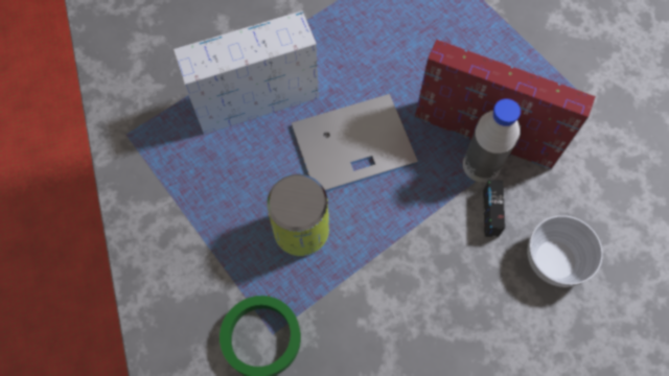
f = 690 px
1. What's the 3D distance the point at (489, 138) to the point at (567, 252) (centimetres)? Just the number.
19.8
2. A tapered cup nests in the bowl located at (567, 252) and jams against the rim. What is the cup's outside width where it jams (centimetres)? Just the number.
8.7
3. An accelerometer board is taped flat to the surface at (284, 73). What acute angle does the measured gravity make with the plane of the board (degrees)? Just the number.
0
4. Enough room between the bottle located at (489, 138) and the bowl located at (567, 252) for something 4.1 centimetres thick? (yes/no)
Yes.
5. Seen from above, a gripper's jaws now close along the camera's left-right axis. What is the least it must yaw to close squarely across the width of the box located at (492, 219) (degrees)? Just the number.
4
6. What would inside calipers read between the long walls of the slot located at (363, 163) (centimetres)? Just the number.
1.5
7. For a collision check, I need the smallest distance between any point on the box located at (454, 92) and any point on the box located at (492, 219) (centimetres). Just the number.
6.1
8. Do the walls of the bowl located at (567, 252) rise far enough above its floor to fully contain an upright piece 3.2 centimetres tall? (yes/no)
Yes.
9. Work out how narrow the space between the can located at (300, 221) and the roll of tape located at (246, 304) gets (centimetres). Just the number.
6.5
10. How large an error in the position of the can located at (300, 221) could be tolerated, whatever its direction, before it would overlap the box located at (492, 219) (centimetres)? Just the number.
20.8
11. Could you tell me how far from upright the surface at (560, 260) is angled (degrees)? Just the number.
90
